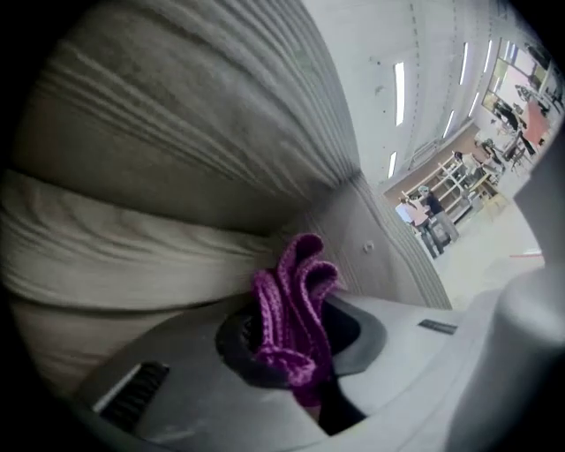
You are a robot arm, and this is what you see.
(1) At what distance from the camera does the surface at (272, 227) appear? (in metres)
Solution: ~0.123 m
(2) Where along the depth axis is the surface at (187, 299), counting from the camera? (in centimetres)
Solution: ~5.5 cm
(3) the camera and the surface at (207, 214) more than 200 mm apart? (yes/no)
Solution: no
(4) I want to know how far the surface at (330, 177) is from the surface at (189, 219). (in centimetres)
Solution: ~10.4 cm
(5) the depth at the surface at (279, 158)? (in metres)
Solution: ~0.068 m
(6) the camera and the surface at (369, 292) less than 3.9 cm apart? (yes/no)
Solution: no
